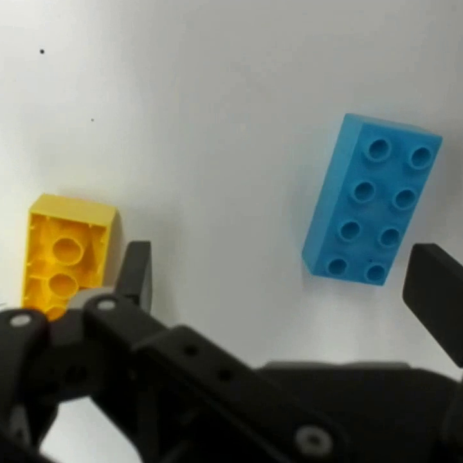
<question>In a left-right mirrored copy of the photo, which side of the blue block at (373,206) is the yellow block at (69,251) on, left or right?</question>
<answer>right</answer>
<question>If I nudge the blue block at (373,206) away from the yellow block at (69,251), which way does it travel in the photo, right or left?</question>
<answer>right</answer>
